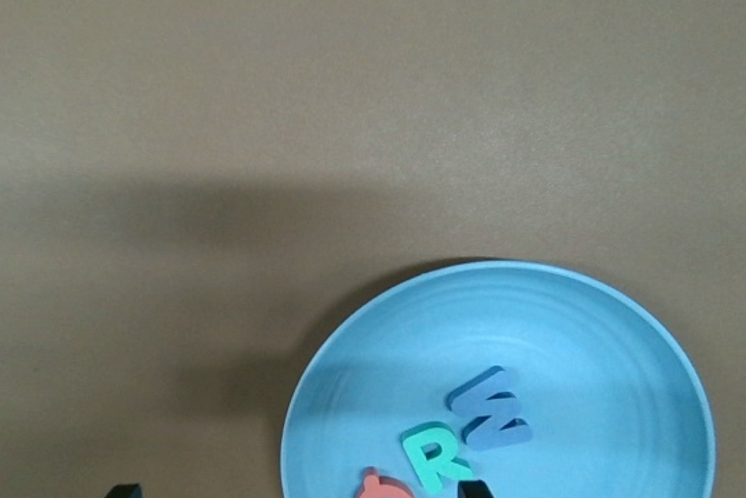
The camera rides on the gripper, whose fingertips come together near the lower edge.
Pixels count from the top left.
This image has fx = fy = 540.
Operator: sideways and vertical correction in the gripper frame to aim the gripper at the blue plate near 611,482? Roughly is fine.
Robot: Go 15 centimeters to the right and 4 centimeters down.
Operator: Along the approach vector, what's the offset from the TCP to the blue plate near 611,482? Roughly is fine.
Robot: 9 centimeters or so.
